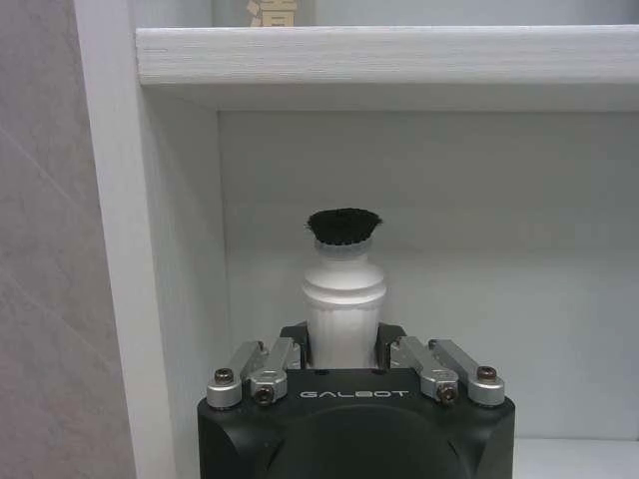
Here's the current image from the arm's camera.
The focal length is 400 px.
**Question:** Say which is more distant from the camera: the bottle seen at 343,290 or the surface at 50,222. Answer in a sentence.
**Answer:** I'd go with the surface at 50,222.

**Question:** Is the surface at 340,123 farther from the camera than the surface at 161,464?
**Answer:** Yes

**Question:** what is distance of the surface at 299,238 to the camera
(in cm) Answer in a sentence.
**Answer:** It's roughly 22.2 cm from the lens.

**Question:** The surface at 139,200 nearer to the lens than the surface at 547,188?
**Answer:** Yes

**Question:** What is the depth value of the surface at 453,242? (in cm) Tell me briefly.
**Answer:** 21.3 cm, roughly.

